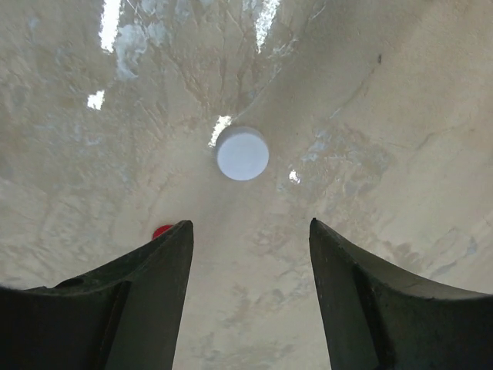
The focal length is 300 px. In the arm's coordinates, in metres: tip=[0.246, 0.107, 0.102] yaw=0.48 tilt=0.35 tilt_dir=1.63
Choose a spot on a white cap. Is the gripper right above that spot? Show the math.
White cap: at (242, 150)
Spot straight below the gripper: (233, 153)
Offset right in the image ≈ 0.006 m
Offset up in the image ≈ 0.001 m
Image right, in the arm's axes = (cos(yaw), sin(yaw)) = (cos(0.48), sin(0.48)) = (0.887, 0.462)
Image up, in the arm's axes = (-sin(yaw), cos(yaw)) = (-0.462, 0.887)
Move = offset right × image right + offset up × image up = 0.006 × (0.887, 0.462) + 0.001 × (-0.462, 0.887) = (0.005, 0.004) m
Target = tip + move = (0.246, 0.107) + (0.005, 0.004) = (0.251, 0.111) m
Distance to move = √(0.005² + 0.004²) = 0.006 m
Lined up (within 0.02 m)? 0.006 < 0.02, so yes
